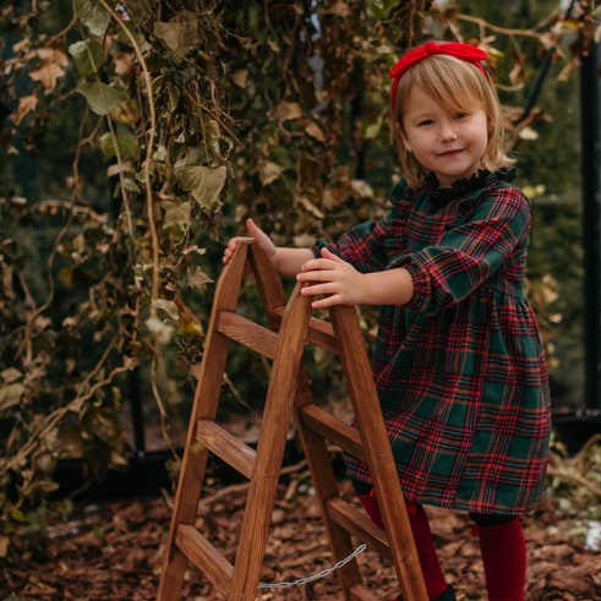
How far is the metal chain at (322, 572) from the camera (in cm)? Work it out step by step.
Edge pixels: (259, 589), (367, 547)
Physical span ≈ 23.1 cm
Apparent span = √((367 - 259)² + (589 - 547)²) = 116 px
Focal length ≈ 900 px
Depth = focal length × physical span / apparent span = 900 × 23.1 / 116 = 179.2 cm
